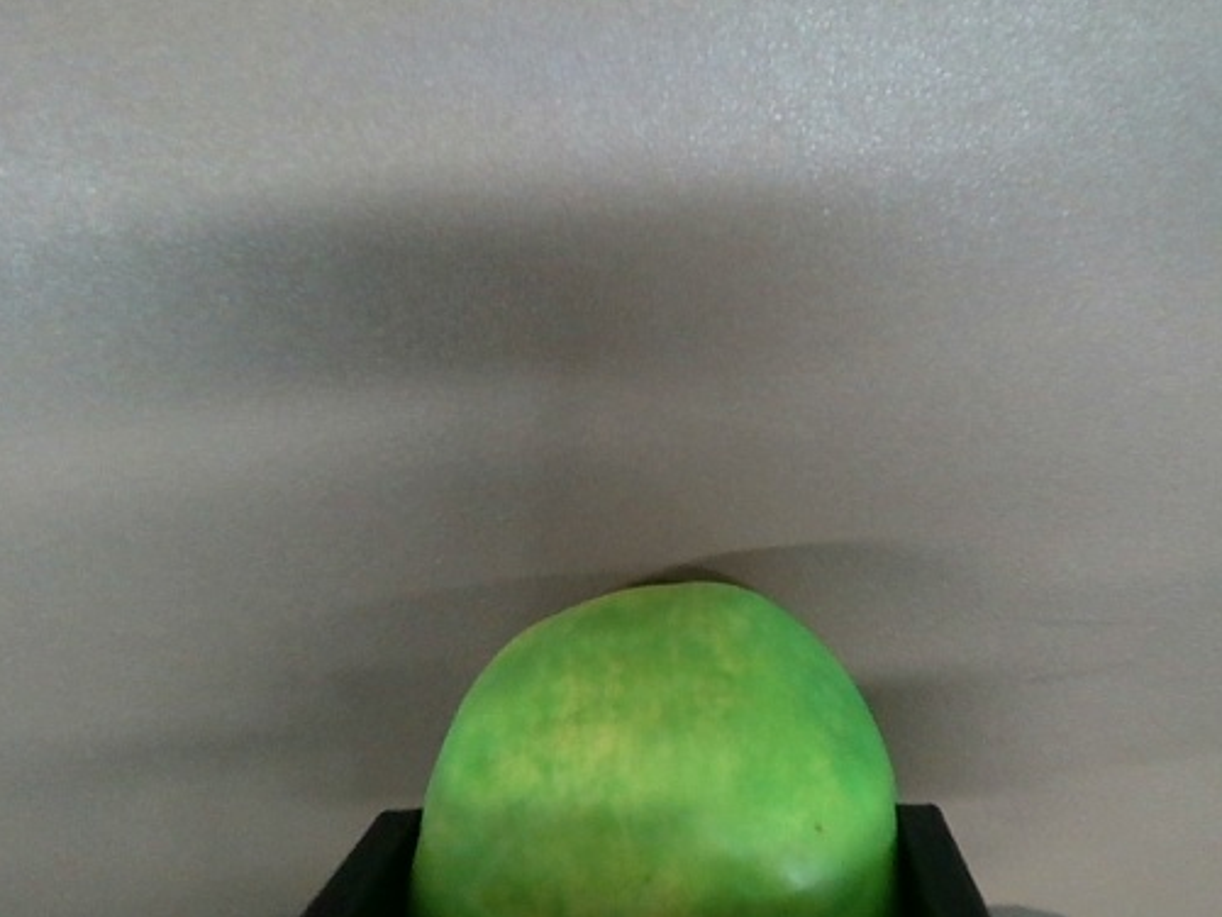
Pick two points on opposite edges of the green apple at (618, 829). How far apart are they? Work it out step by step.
Real size: about 6.6 cm
Endpoints: (423, 829), (893, 829)
Size in the image = 893 - 423 = 470 px
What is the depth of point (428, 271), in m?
0.157
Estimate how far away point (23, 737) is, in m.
0.185
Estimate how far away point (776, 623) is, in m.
0.155
